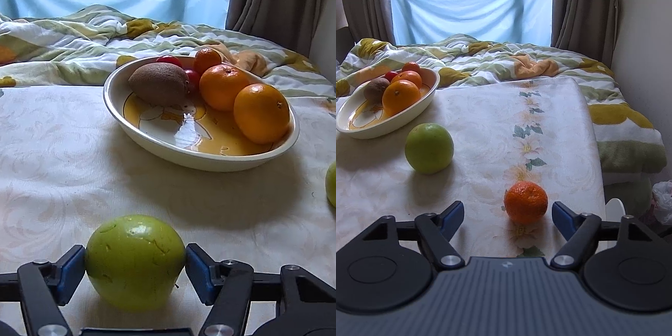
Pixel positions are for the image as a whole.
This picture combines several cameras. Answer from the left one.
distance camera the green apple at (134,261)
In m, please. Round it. Close to 0.12m.
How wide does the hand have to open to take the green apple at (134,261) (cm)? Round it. roughly 5cm
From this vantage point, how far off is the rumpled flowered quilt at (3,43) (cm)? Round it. 72cm from the camera.
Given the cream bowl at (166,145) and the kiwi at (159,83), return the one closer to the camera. The closer one is the cream bowl.
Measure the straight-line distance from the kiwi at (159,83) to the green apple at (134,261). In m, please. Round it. They're about 0.20m apart.
